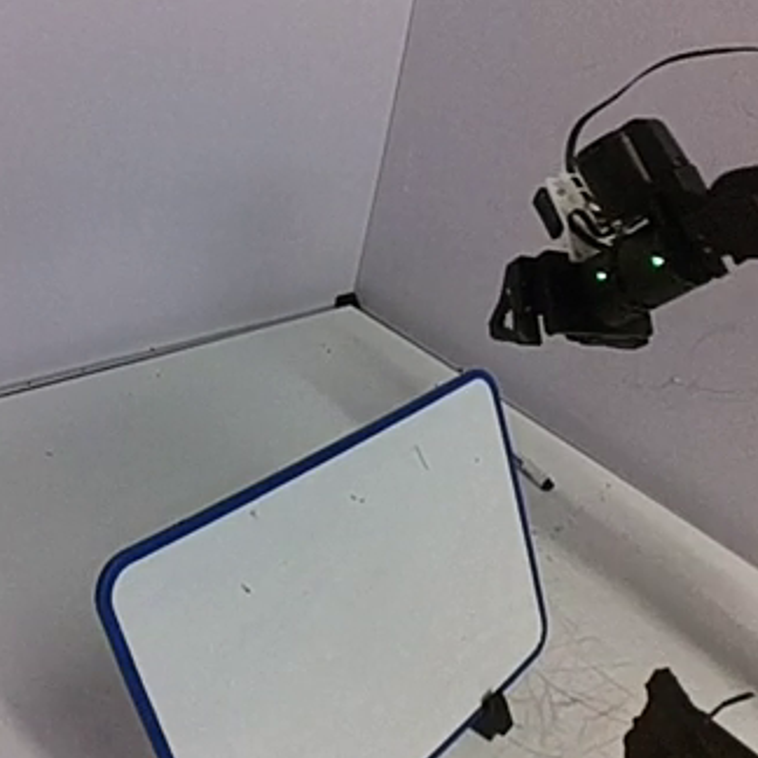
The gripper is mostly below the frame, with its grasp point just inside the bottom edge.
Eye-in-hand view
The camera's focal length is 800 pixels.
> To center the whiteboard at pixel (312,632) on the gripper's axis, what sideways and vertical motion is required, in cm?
right by 0.7 cm; down by 21.0 cm
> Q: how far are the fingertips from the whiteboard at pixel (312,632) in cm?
30.3 cm
